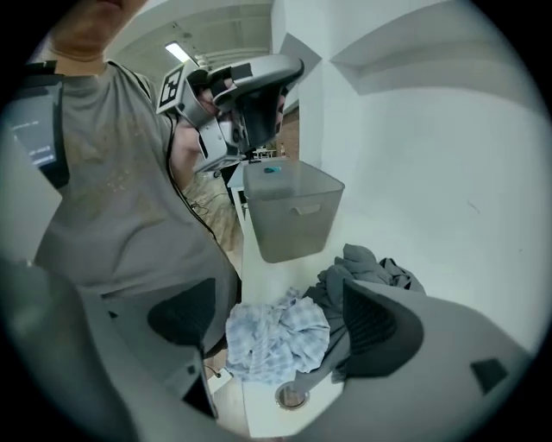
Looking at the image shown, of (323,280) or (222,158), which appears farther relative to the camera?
(323,280)

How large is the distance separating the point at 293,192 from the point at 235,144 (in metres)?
0.504

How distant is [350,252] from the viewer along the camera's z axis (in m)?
0.359

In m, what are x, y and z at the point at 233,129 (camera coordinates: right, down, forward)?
(-0.051, -0.108, 0.137)

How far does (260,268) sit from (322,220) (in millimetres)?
231

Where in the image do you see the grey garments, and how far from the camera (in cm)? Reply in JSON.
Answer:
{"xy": [366, 273], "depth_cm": 25.0}

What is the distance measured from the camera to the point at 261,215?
289mm

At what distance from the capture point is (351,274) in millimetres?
267

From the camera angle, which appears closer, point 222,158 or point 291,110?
point 222,158

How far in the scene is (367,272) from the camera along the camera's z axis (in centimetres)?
25.1

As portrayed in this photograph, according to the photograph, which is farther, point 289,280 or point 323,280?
point 289,280

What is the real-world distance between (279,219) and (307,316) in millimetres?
201

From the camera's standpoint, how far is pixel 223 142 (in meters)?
0.137

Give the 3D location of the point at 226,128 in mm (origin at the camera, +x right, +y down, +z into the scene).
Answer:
(-57, -106, 130)

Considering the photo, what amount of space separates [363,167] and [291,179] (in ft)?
1.207

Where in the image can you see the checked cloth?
(276, 336)

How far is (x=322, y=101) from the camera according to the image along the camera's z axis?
17.83 inches

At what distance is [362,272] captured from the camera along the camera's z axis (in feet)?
0.847

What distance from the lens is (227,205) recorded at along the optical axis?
88.18 inches
